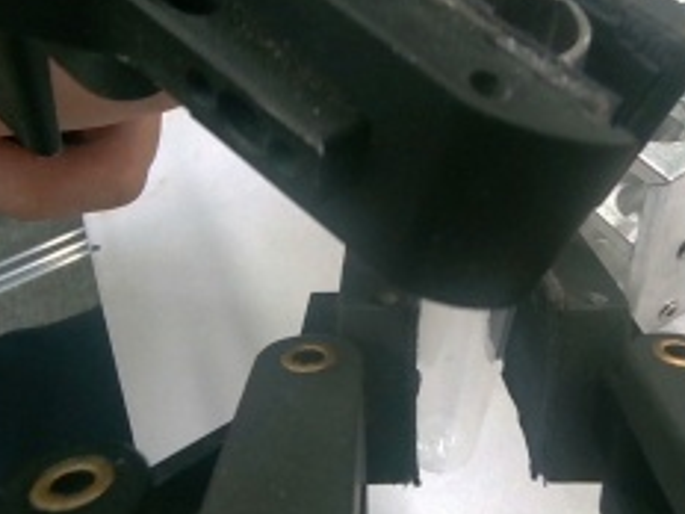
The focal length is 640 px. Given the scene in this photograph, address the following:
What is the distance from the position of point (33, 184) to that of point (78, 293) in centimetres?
114.4

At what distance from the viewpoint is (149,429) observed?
0.735 feet

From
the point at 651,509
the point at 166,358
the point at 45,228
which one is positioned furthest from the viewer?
the point at 45,228

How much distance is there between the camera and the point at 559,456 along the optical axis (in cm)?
9.1

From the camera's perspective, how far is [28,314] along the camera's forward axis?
1.181m

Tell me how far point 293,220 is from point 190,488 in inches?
7.89

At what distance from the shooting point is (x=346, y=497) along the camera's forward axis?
61 millimetres

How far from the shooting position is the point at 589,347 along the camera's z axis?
0.085 meters

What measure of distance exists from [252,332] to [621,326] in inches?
6.80

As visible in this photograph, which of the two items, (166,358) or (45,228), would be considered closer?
(166,358)

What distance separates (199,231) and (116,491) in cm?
22.0

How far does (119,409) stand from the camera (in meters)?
0.295

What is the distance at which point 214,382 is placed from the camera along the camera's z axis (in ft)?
0.755

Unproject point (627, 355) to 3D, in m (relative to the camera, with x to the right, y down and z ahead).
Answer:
(0.038, 0.013, 0.081)

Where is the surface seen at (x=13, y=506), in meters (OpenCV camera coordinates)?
(-0.032, 0.024, 0.066)

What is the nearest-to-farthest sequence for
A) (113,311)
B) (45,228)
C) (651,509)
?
(651,509)
(113,311)
(45,228)

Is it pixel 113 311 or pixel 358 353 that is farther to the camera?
pixel 113 311

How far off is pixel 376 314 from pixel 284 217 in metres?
0.192

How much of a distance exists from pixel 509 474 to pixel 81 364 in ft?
0.717

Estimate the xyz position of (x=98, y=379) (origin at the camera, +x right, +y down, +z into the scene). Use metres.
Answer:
(-0.112, 0.057, 0.309)

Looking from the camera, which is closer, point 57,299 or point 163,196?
point 163,196

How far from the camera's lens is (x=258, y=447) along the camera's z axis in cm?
6.9

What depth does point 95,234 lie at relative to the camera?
295 millimetres
